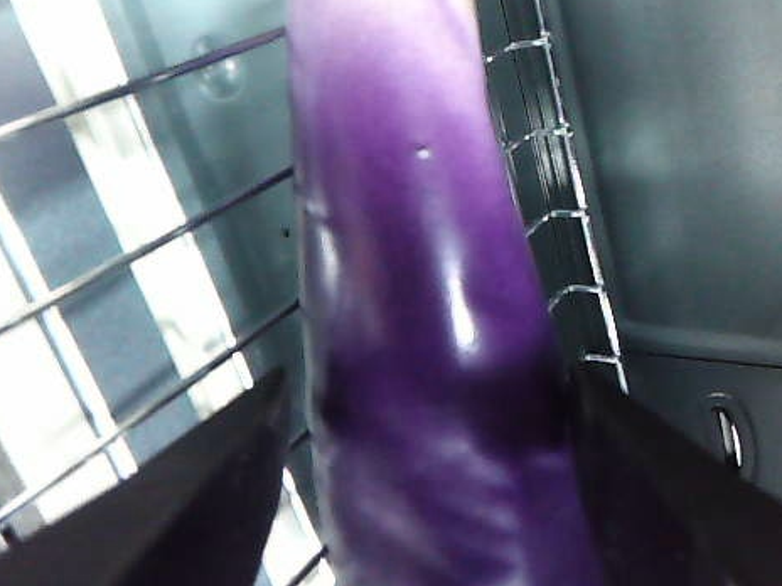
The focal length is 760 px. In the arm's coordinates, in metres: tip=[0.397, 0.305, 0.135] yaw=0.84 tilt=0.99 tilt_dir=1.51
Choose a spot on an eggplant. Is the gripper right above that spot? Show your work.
Eggplant: pixel (415, 280)
Where the gripper would land: (434, 390)
Gap right in the picture: about -0.018 m
Gap up in the picture: about 0.017 m
Picture right, in the arm's axes = (cos(yaw), sin(yaw)) = (cos(0.84), sin(0.84)) = (0.667, 0.745)
Picture up, in the arm's axes = (-sin(yaw), cos(yaw)) = (-0.745, 0.667)
Move = gap right * picture right + gap up * picture up = -0.018 * (0.667, 0.745) + 0.017 * (-0.745, 0.667) = (-0.025, -0.002) m
New position = tip + move = (0.397, 0.305) + (-0.025, -0.002) = (0.372, 0.303) m
Length of the move = sqrt((-0.025)^2 + (-0.002)^2) = 0.025 m
Lined up (within 0.02 m)? 0.025 >= 0.02, so no
